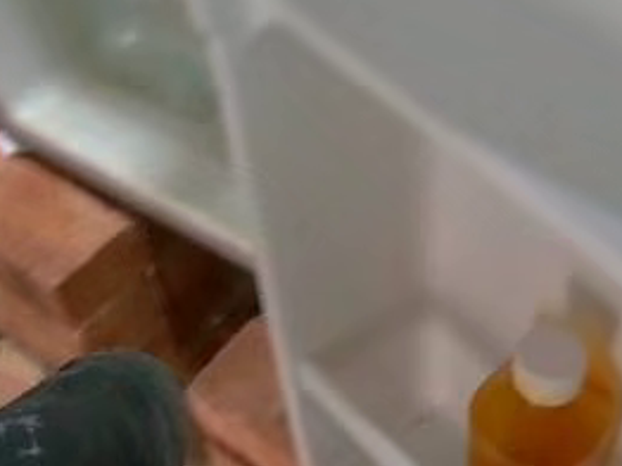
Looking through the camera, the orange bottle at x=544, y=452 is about 40.3 centimetres away.
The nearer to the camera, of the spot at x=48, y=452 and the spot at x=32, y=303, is the spot at x=48, y=452.
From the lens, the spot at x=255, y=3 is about 34.1 centimetres away.
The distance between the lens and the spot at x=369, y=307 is 49.6 centimetres.
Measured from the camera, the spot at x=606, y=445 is 42.2 centimetres away.
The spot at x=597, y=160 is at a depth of 26.7 centimetres.
